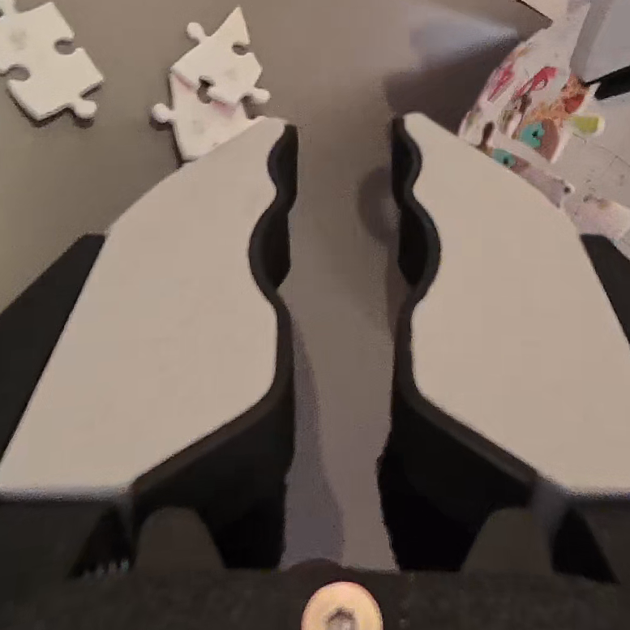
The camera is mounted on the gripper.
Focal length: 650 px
Query: Is pixel column 160, row 480 nearer the camera than pixel column 239, row 96 is?
Result: Yes
Query: which is nearer, pixel column 434, row 133 or pixel column 234, row 52
Result: pixel column 434, row 133
Query: How far is pixel column 602, row 485 from me, looking through this camera, in mm? Digits only.
Result: 66
